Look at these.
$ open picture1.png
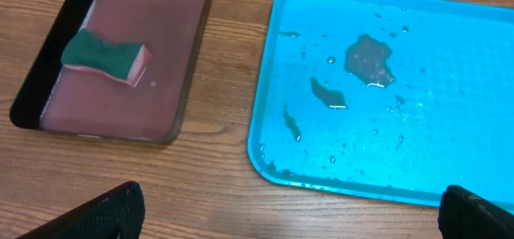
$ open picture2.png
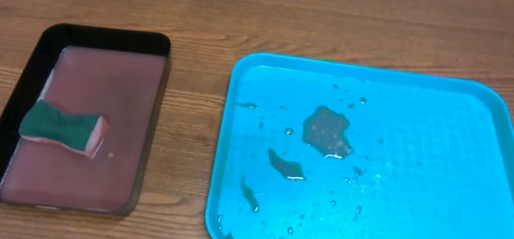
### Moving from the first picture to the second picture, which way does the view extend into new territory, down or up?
up

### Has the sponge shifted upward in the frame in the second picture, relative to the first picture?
no

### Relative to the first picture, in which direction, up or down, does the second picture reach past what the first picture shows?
up

